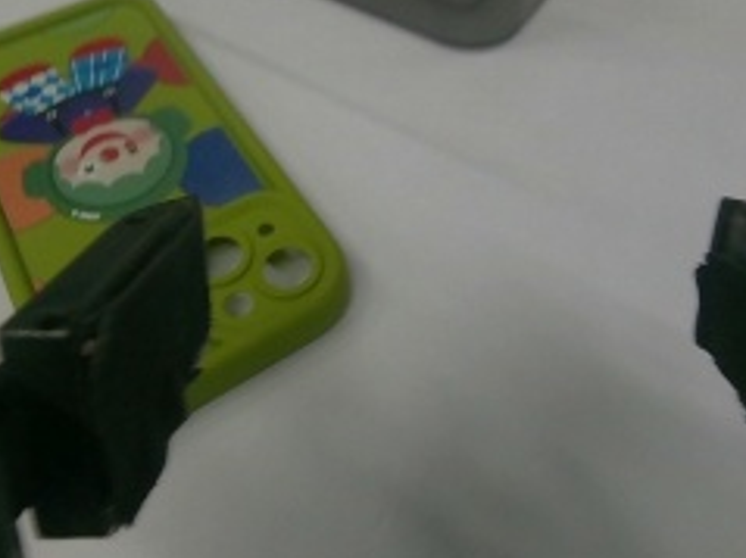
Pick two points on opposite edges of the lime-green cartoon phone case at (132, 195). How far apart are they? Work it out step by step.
Physical size ≈ 7.7 cm
Edges: (9, 289), (237, 115)
Apparent size = sqrt((237 - 9)^2 + (289 - 115)^2) = 287 px
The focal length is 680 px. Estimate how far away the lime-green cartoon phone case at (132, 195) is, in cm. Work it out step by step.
Depth = focal length * physical size / apparent size = 680 * 7.7 / 287 = 18.2 cm
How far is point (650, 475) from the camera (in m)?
0.15
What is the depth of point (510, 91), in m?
0.22
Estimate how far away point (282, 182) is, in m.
0.19
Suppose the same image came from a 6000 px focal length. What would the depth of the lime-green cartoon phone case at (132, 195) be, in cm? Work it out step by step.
Depth = focal length * physical size / apparent size = 6000 * 7.7 / 287 = 161.0 cm
